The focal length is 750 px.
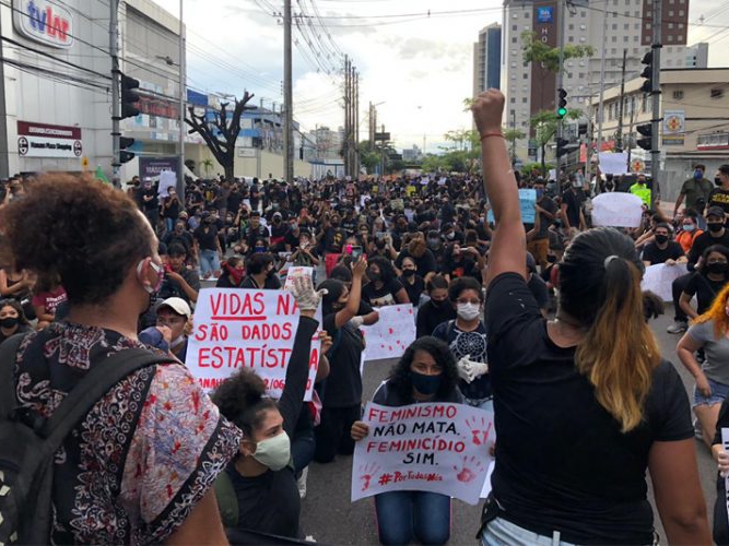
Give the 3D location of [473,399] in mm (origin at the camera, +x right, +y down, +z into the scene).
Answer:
(832, 962, 5766)

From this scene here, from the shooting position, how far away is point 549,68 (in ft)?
114

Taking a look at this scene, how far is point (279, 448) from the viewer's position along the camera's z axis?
346cm

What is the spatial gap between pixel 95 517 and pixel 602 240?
4.74 ft

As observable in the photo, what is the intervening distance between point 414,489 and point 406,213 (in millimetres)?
17370

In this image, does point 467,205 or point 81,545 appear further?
point 467,205

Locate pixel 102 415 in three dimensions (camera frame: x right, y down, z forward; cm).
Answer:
(-54, 30, 155)

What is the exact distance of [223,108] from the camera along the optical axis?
139 feet

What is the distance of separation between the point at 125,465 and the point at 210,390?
3.92 metres

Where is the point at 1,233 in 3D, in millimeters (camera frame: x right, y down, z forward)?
(-845, -93, 1743)

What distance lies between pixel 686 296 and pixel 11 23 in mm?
33369

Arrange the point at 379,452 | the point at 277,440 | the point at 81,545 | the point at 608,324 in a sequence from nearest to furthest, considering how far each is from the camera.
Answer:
1. the point at 81,545
2. the point at 608,324
3. the point at 277,440
4. the point at 379,452

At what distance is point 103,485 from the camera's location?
1593 millimetres

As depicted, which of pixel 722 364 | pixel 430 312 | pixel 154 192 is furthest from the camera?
pixel 154 192

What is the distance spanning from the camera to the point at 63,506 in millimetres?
1562

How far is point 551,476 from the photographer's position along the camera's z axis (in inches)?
79.5

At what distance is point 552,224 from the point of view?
667 inches

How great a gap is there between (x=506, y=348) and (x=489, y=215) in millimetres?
13166

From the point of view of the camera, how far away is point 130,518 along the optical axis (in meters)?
1.64

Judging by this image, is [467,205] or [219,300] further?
[467,205]

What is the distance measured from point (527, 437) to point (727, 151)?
56032 millimetres

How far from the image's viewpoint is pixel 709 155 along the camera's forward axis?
5499 centimetres
